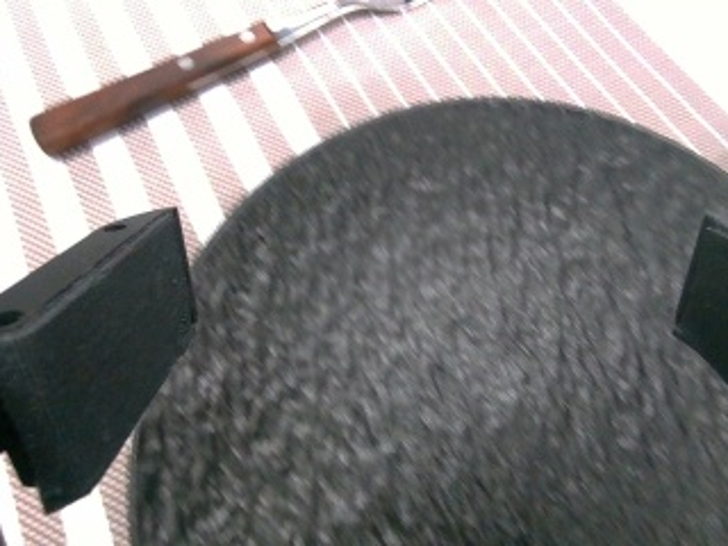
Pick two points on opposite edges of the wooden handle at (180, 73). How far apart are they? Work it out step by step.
Real span ≈ 9.5 cm
Opposite edges: (38, 139), (272, 32)
Span in the image = √((272 - 38)² + (139 - 32)²) = 257 px
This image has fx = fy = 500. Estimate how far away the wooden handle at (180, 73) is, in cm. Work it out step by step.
Distance from the camera = focal length × real span / span in the image = 500 × 9.5 / 257 = 18.5 cm
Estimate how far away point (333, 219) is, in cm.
15.7
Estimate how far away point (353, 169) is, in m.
0.16
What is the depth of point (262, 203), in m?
0.15
